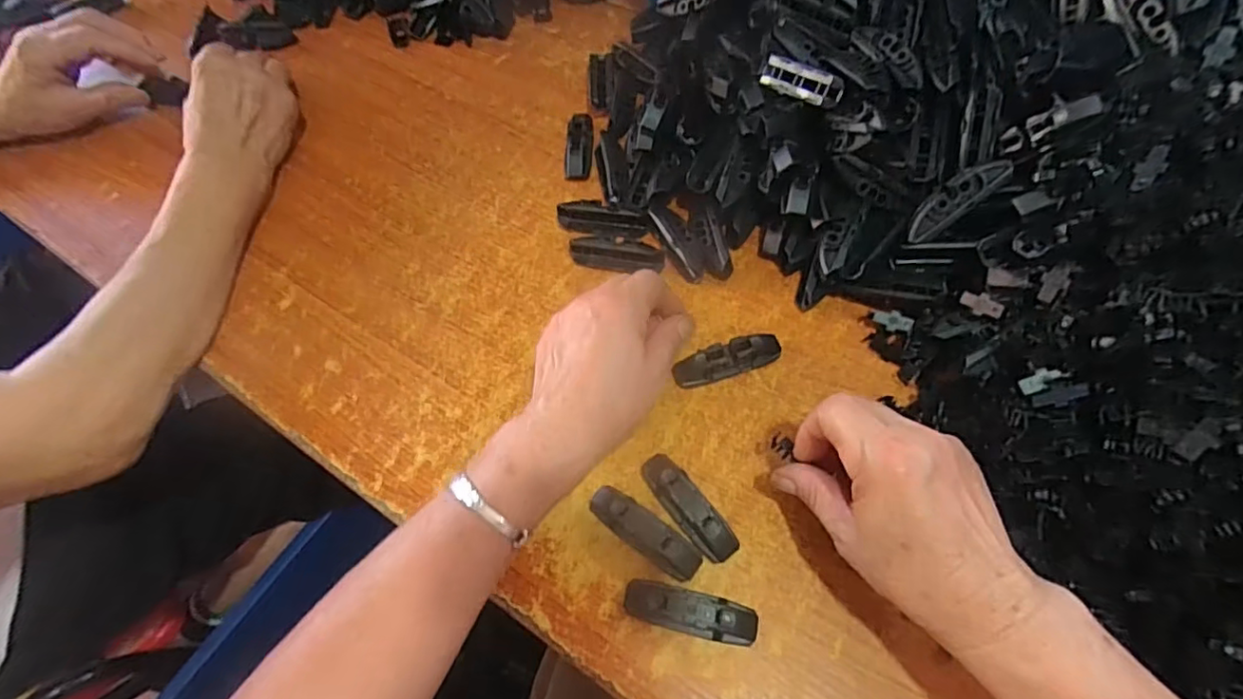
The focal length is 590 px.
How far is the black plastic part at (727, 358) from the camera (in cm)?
39.4
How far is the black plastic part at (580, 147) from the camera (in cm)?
49.4
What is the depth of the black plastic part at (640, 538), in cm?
34.7
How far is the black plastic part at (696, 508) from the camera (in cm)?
35.3
